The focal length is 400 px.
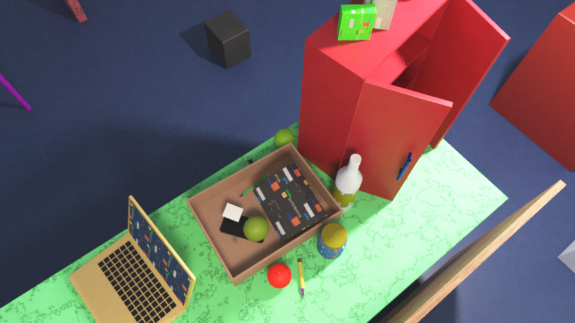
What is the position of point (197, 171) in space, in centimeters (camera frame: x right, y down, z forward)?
(-47.1, 5.2, 209.9)

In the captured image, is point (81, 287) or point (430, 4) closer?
point (430, 4)

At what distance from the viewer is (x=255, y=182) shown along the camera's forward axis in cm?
138.3

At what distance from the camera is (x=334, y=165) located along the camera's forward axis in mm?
1316

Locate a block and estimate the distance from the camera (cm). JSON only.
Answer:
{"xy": [232, 212], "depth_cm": 128.4}

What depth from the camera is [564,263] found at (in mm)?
1896

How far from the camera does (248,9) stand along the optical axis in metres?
2.683

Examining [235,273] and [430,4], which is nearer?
[430,4]

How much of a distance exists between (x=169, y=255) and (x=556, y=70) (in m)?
1.904

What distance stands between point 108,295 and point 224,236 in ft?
1.237

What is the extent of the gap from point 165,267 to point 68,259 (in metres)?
0.992

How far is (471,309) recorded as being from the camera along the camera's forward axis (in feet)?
5.878

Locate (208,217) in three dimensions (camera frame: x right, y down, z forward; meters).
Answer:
(-0.258, 0.185, 1.320)

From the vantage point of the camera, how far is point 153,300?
118.4 cm

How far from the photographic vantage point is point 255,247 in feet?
4.179

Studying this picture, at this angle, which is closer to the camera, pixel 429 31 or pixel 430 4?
pixel 430 4

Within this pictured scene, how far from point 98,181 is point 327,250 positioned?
1.410 meters

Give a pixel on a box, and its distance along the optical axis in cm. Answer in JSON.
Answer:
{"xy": [289, 202], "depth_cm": 120.8}

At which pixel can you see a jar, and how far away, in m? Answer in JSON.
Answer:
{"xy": [332, 240], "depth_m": 1.173}

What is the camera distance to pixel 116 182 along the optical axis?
6.759 ft
